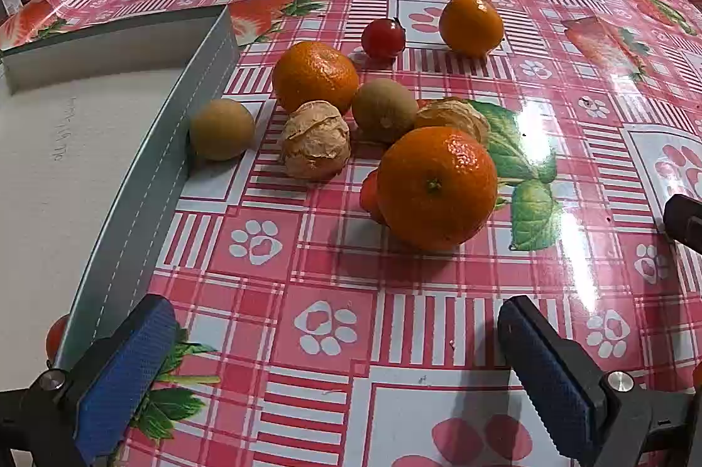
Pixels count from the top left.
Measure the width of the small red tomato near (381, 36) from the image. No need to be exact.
23 mm wide.

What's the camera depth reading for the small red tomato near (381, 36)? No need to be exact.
Maybe 191 mm.

